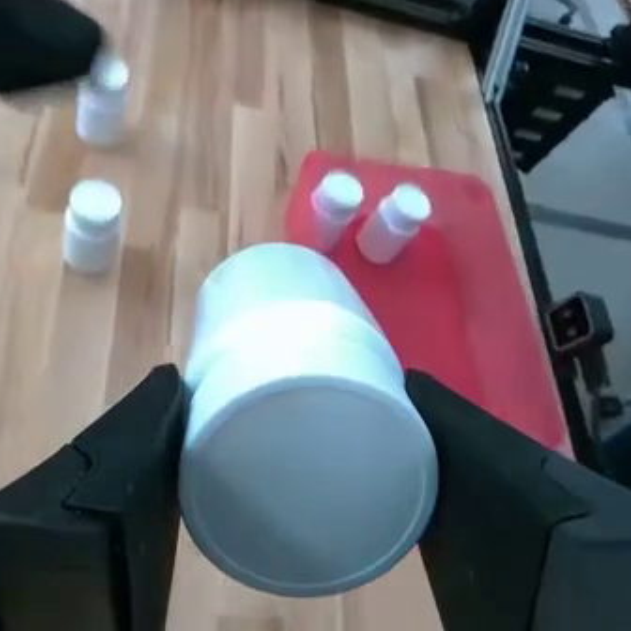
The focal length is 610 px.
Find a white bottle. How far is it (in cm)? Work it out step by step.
Pixel: (393, 224)
Opposite edges: (365, 254), (421, 191)
Size in the image = sqrt((421 - 365)^2 + (254 - 191)^2) = 84 px
Physical size: about 7.5 cm
Distance from the camera = focal length * physical size / size in the image = 610 * 7.5 / 84 = 54.5 cm
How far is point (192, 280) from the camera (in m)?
0.503
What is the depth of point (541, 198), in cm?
212.6
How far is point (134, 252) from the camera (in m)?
0.500
